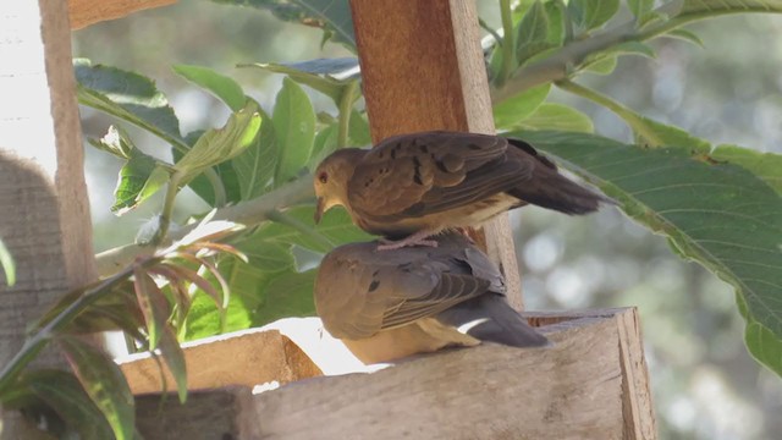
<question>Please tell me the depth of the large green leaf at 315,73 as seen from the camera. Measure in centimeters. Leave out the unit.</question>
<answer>127.8</answer>
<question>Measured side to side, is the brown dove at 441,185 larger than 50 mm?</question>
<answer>Yes.</answer>
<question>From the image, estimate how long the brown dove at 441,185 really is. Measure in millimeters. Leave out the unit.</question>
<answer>162</answer>
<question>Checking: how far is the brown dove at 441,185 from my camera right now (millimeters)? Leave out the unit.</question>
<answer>1125</answer>
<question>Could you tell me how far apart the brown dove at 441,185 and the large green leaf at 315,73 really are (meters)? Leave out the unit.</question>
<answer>0.185</answer>
